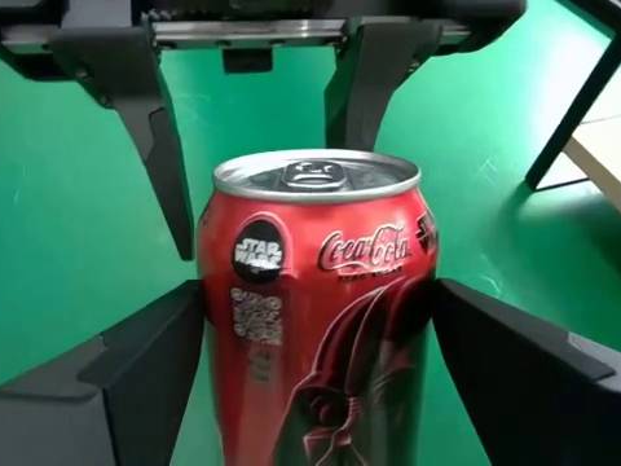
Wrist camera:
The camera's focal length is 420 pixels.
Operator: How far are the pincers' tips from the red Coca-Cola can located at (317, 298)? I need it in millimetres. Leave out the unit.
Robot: 27
